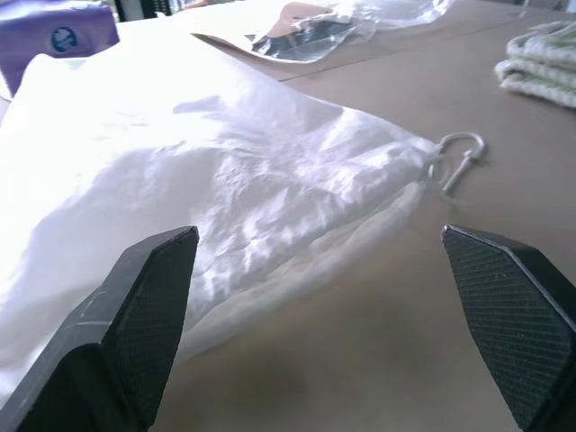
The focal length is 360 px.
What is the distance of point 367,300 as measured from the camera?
135 millimetres

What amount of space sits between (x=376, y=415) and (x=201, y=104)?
0.169m

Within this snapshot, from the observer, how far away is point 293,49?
370mm

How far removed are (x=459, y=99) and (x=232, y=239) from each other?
0.241 meters

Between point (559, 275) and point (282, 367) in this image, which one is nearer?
point (559, 275)

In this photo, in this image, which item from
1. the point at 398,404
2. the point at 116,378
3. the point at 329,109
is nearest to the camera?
the point at 116,378

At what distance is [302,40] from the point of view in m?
0.380

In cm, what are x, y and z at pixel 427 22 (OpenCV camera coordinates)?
(17.2, -24.1, 43.0)

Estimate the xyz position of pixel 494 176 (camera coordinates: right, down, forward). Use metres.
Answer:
(0.117, -0.023, 0.198)

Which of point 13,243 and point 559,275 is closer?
point 559,275

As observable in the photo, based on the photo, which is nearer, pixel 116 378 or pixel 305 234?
pixel 116 378

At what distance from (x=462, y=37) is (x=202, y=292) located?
42.8cm

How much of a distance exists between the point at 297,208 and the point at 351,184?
2.4 centimetres

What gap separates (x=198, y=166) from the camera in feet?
0.462

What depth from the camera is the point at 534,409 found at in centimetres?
6.4

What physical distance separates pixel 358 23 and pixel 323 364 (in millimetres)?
400

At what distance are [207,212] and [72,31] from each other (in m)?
0.272

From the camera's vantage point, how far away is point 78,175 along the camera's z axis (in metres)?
0.137

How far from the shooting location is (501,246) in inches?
2.98

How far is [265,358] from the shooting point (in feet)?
0.391

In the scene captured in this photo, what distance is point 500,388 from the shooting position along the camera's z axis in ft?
0.246

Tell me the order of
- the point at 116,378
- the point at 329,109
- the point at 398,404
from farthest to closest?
the point at 329,109 → the point at 398,404 → the point at 116,378

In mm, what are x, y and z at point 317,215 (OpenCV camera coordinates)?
(11, -1, 127)
